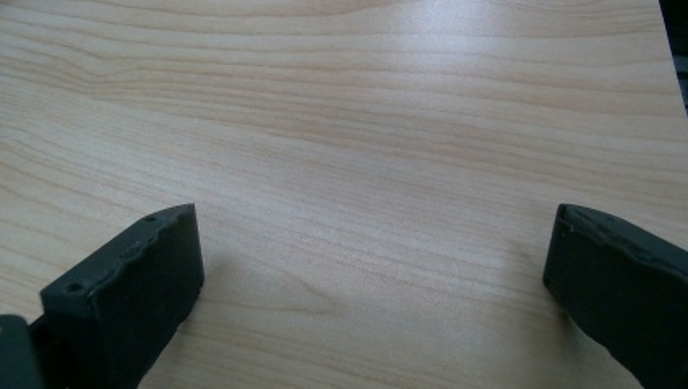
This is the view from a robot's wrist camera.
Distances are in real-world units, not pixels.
[INFO] line length the spot at pixel (528, 149) to the spot at pixel (216, 328): 10.9 cm
[INFO] viewer distance to the spot at pixel (216, 328): 9.2 cm
[INFO] Distance (the spot at pixel (651, 75), the spot at pixel (247, 269)): 15.9 cm
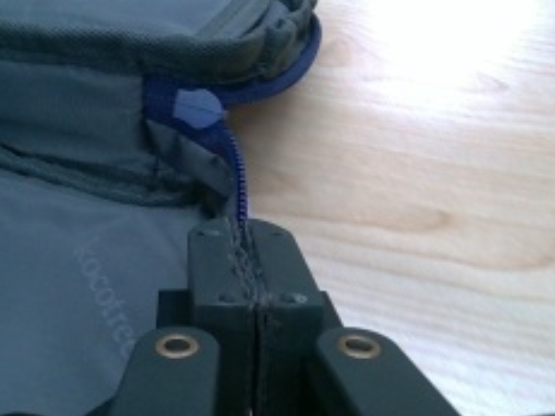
[INFO] line length the spot at pixel (431, 164) to the spot at pixel (318, 162): 3.5 cm
[INFO] viewer distance to the spot at pixel (481, 109): 18.9 cm
[INFO] Distance (the spot at pixel (505, 198), the spot at pixel (54, 268)): 13.7 cm
